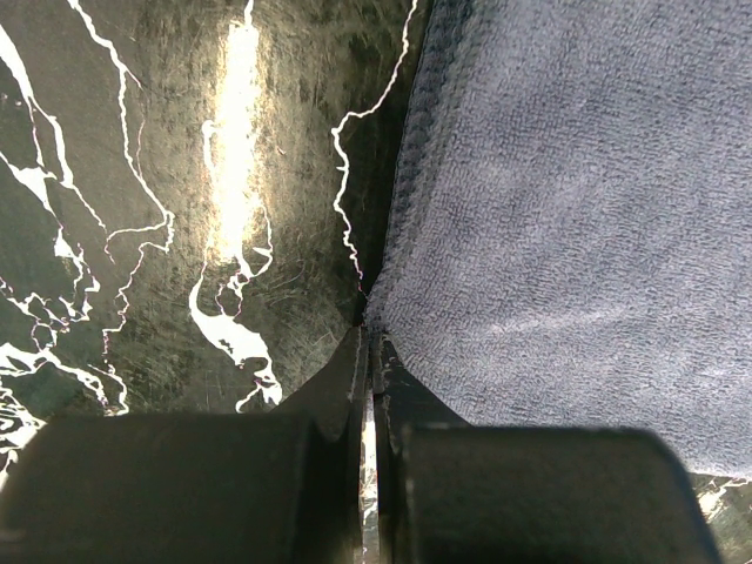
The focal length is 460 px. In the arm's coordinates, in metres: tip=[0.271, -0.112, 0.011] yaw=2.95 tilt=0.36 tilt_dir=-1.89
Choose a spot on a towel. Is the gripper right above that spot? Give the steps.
Towel: pixel (565, 281)
Spot straight below the gripper: (371, 341)
Error right in the image ≈ 0.060 m
Error up in the image ≈ 0.023 m
Image right, in the arm's axes = (cos(yaw), sin(yaw)) = (cos(2.95), sin(2.95)) = (-0.982, 0.190)
Image up, in the arm's axes = (-sin(yaw), cos(yaw)) = (-0.190, -0.982)
Move = error right × image right + error up × image up = 0.060 × (-0.982, 0.190) + 0.023 × (-0.190, -0.982) = (-0.063, -0.011) m
Goal = tip + move = (0.271, -0.112) + (-0.063, -0.011) = (0.208, -0.123) m
Distance to move = √((-0.063)² + (-0.011)²) = 0.064 m
Lined up (within 0.02 m)? 0.064 ≥ 0.02, so no
